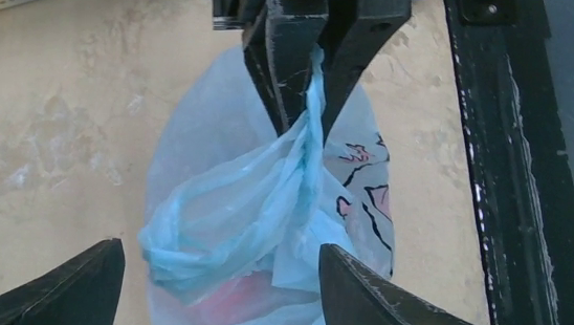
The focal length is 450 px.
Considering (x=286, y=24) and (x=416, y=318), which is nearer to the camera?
(x=416, y=318)

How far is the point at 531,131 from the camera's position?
52.6cm

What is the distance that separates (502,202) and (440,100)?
129 mm

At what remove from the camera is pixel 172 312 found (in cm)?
34.0

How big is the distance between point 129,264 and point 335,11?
0.31 m

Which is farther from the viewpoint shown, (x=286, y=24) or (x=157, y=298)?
(x=157, y=298)

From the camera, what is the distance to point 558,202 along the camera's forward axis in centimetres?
50.3

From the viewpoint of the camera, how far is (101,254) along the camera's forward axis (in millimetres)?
123

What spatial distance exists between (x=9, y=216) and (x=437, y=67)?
0.48m

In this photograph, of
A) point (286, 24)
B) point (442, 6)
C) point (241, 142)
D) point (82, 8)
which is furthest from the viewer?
point (442, 6)

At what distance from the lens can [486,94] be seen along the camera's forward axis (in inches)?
21.03

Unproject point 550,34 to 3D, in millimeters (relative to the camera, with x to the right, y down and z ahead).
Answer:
(314, -153, 575)

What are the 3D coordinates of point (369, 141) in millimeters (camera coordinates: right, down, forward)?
(74, -19, 426)

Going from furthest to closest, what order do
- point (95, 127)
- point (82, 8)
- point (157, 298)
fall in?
point (82, 8), point (95, 127), point (157, 298)

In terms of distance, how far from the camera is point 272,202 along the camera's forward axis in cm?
22.2

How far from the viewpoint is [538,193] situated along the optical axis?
503 millimetres

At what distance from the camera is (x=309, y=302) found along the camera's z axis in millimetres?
319

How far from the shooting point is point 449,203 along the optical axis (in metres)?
0.49

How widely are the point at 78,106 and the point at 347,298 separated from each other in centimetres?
40.9

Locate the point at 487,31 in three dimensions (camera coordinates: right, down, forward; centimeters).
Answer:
(23.5, -15.3, 56.0)

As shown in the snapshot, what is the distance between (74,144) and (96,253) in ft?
1.13

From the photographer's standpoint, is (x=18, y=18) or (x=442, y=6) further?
(x=442, y=6)

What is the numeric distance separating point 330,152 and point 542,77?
1.030 ft
